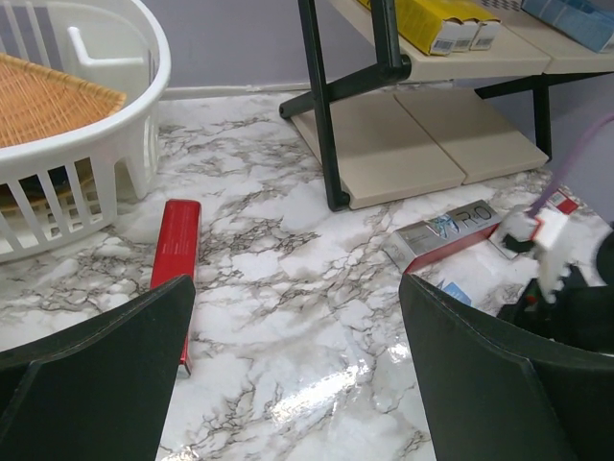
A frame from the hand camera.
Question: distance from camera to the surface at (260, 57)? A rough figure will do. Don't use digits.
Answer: sixty-seven centimetres

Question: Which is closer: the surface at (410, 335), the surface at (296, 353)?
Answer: the surface at (410, 335)

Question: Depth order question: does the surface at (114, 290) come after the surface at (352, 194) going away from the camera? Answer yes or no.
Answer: no

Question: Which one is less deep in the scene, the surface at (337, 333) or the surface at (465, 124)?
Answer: the surface at (337, 333)

